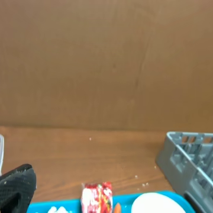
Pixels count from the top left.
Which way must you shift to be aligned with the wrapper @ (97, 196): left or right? left
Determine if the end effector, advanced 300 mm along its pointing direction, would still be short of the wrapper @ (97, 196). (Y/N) N
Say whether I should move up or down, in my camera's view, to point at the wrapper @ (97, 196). down
